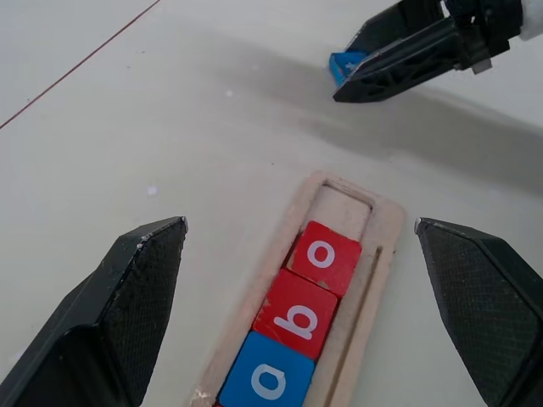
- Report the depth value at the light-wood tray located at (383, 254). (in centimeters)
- approximately 17.5 centimeters
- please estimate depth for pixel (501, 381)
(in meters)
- approximately 0.064 meters
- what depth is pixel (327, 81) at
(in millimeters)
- approximately 234 millimeters
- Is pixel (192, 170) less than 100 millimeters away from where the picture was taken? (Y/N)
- N
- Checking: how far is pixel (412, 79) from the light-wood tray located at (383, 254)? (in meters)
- approximately 0.111 meters
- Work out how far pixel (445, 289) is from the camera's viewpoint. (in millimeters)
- approximately 85 millimeters
